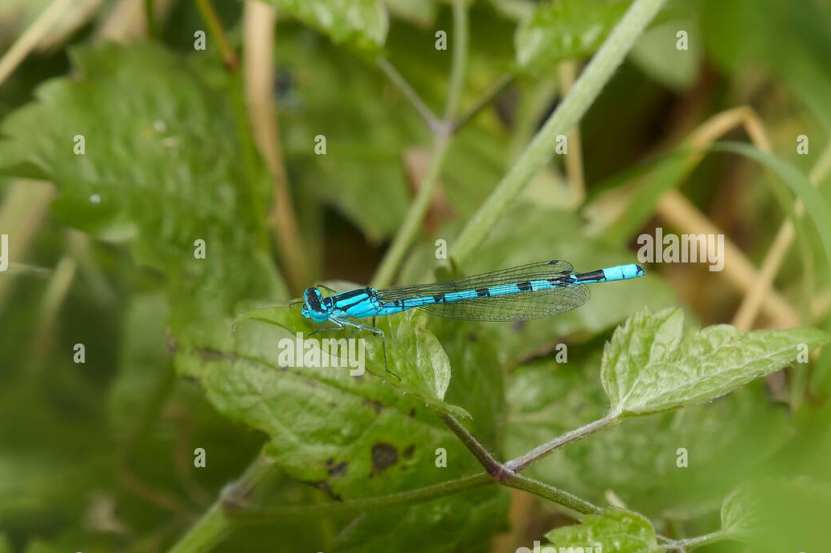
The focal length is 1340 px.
how long the green leaf near (351, 430) in real life
=> Best guess, 1.4 inches.
What's the camera depth reading for the green leaf near (351, 430)?
=> I'd estimate 5.0 inches.
